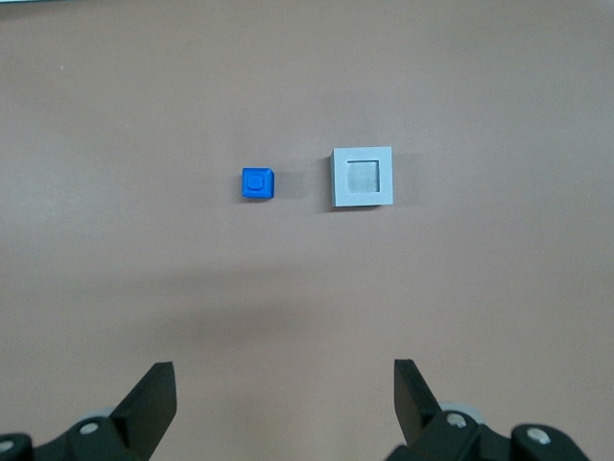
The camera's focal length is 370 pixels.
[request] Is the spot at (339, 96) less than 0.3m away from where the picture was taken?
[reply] no
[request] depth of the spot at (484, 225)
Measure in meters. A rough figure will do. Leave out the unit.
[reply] 0.66
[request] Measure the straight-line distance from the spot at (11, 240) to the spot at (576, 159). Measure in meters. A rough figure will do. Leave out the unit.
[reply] 1.02
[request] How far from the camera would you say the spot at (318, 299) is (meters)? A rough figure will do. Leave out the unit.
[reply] 0.66
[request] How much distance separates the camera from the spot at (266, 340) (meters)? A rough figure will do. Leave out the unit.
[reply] 0.67
